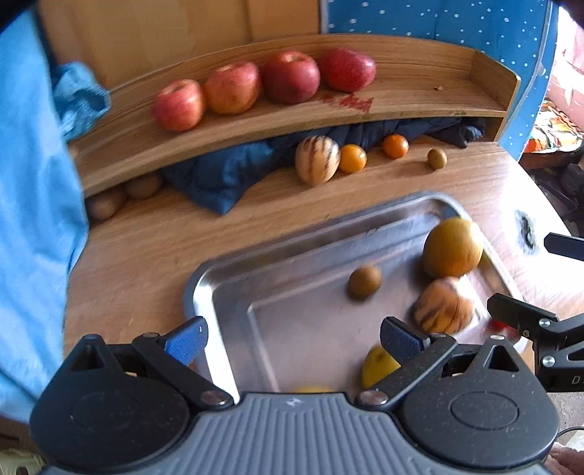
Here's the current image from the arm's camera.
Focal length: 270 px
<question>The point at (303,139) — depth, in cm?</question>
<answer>Around 29.2 centimetres.</answer>
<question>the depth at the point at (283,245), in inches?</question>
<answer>Around 9.9 inches.</answer>
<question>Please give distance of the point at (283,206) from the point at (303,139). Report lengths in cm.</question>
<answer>Around 8.3 centimetres.</answer>
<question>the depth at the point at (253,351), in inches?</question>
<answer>Around 8.5 inches.</answer>
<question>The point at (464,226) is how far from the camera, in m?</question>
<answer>Around 0.208 metres.</answer>
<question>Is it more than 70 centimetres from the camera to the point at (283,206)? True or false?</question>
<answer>False.</answer>
